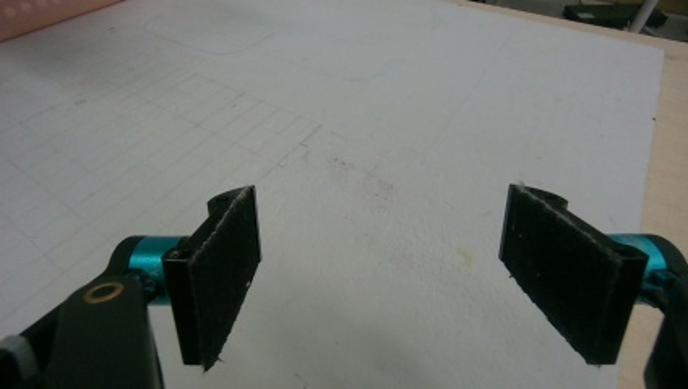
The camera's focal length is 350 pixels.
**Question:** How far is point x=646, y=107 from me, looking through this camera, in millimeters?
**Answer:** 260 mm.

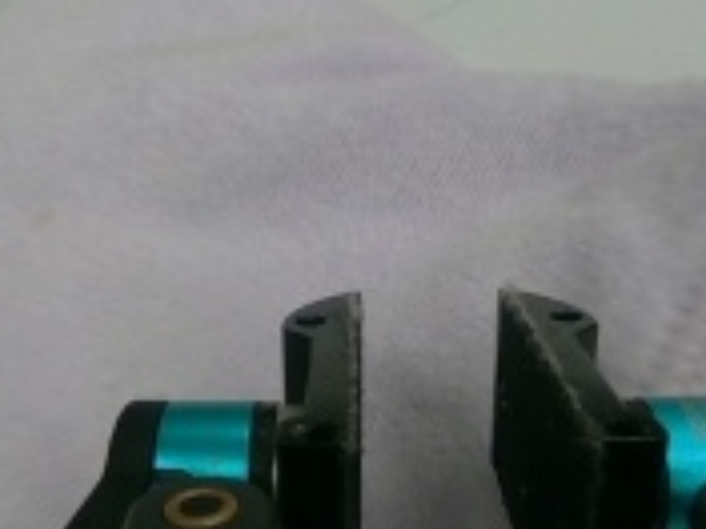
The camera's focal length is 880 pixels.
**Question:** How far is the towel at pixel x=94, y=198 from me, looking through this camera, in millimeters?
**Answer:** 201 mm.

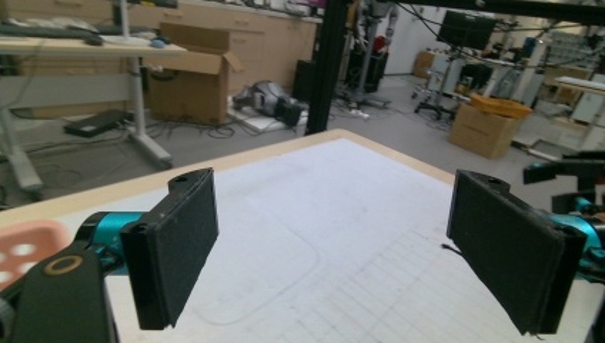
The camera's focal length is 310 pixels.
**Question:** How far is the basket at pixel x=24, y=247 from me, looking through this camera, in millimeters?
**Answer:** 297 mm.

